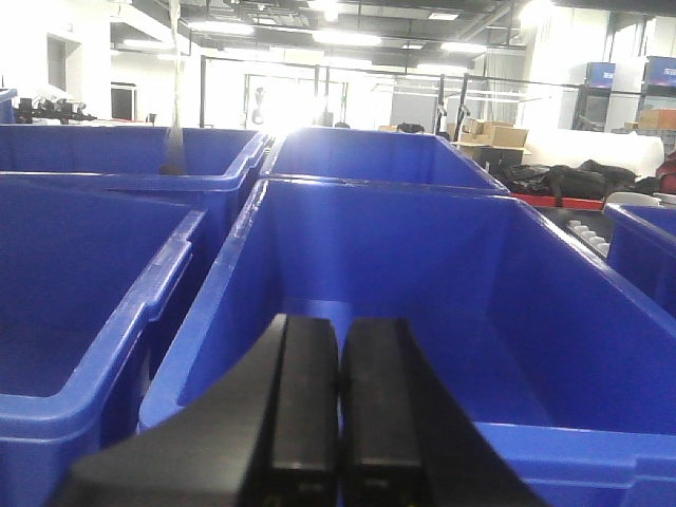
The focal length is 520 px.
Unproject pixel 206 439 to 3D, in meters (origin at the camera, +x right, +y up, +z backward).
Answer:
(-0.016, -0.028, -0.070)

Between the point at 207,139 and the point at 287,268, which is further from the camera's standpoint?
the point at 207,139

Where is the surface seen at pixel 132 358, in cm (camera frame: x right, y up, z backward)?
(-12.2, -8.1, -33.2)

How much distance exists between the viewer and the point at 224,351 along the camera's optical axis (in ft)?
1.24

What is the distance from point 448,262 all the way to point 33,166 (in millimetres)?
715

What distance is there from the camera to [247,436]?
0.233 feet

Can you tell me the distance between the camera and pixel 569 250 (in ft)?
1.73

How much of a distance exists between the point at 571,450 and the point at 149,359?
0.27 metres

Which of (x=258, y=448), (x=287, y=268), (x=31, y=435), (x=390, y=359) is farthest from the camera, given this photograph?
(x=287, y=268)

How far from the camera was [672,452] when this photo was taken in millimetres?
262

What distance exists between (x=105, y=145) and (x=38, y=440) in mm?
734

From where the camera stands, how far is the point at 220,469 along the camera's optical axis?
0.204ft

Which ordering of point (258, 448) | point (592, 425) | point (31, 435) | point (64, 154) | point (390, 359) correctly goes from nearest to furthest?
point (258, 448) < point (390, 359) < point (31, 435) < point (592, 425) < point (64, 154)

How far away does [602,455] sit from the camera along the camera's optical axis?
0.831 feet

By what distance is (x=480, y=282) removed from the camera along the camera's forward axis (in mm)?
716

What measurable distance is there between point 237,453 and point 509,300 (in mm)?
643

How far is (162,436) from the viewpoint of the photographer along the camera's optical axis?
0.228 ft

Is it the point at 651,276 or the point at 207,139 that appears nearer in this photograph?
the point at 651,276

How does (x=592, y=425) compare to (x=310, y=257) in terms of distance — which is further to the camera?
(x=310, y=257)

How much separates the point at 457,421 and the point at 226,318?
0.32 metres

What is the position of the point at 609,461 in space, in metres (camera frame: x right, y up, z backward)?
(0.136, -0.111, -0.251)

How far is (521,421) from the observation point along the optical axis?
0.52 m

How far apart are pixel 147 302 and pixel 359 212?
373 millimetres
